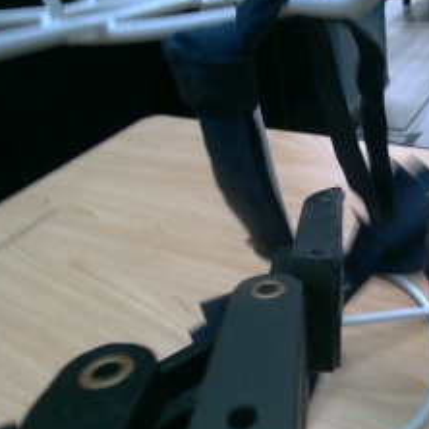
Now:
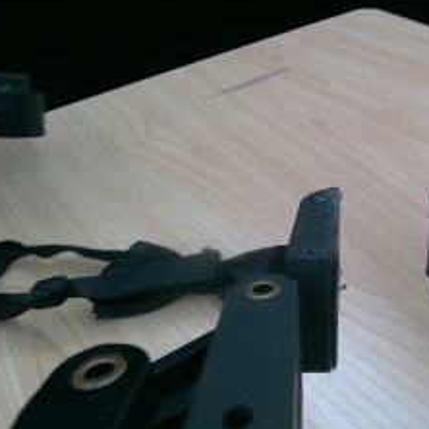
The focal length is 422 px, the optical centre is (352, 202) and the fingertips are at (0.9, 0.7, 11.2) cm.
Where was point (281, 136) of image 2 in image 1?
[34, 291]
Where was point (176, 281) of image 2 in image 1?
out of view
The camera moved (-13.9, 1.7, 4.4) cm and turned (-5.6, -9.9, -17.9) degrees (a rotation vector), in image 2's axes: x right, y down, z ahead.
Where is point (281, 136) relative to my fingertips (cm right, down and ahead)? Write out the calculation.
Match in image 1: (34, 291)
Lens distortion: small
Without the rotation = (34, 291) rotated by (5.6, 9.9, 17.9) degrees = (132, 162)
Shift in x = 132 - 281 = -149 px
Pixels from centre = 132 - 352 = -220 px
Depth = (focal length · move right - pixels from centre · move ahead) / shift = (422 · (-13.9) - (-220) · 4.4) / (-149) = (-5865.8 - (-968)) / (-149) = -4897.8 / (-149) = 32.9 cm
Right of the camera = (x - centre x) · depth / focal length = (281 - 352) · 32.9 / 422 = -5.5 cm
Down from the camera = (y - centre y) · depth / focal length = (136 - 202) · 32.9 / 422 = -5.1 cm
From the fingertips = (right, down, depth) - fingertips = (-5.5, -5.1, 32.9) - (0.9, 0.7, 11.2) = (-6.4, -5.8, 21.7) cm
Is that point where the fingertips would close? no
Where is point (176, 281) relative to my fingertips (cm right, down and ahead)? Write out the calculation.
Match in image 1: out of view, so can't triangulate
Estimated depth ≈ 19.7 cm
Right of the camera = (x - centre x) · depth / focal length = (176 - 352) · 19.7 / 422 = -8.2 cm
Down from the camera = (y - centre y) · depth / focal length = (281 - 202) · 19.7 / 422 = 3.7 cm
From the fingertips = (right, down, depth) - fingertips = (-8.2, 3.7, 19.7) - (0.9, 0.7, 11.2) = (-9.1, 3.0, 8.5) cm
Is that point where the fingertips would close? no
